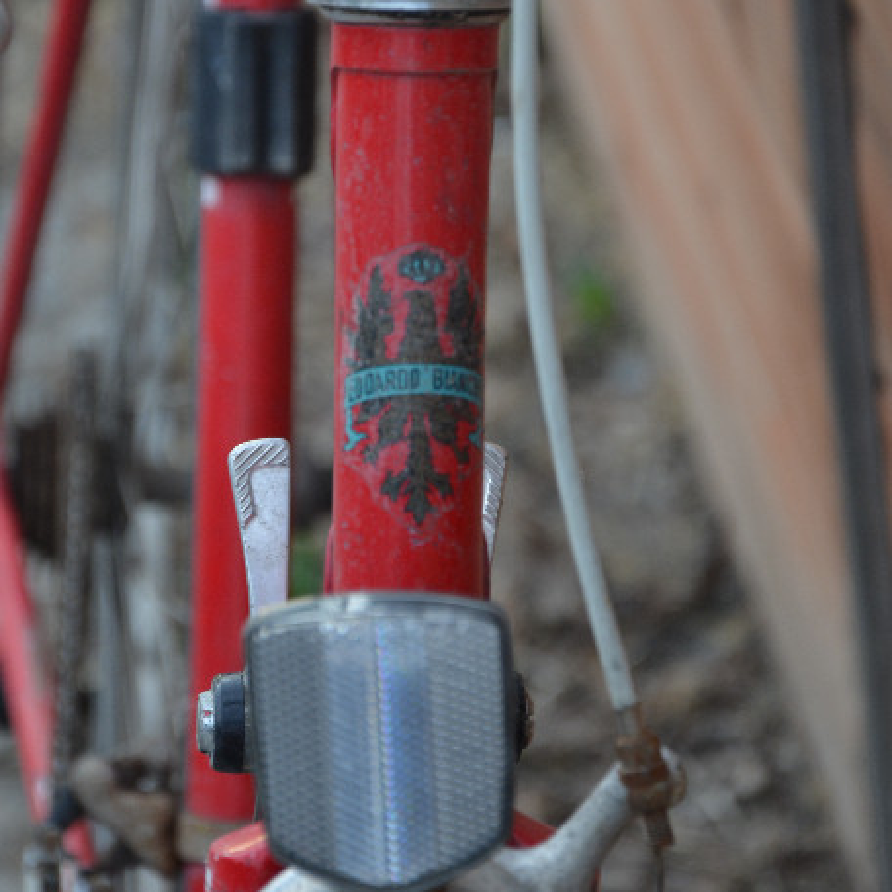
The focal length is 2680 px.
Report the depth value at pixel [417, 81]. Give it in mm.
557 mm
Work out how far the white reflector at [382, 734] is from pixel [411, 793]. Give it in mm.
13 mm
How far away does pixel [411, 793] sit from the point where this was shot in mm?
515 mm
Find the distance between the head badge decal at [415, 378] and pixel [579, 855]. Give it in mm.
105 mm
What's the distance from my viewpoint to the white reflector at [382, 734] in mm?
515 mm
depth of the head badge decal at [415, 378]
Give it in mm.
568 mm
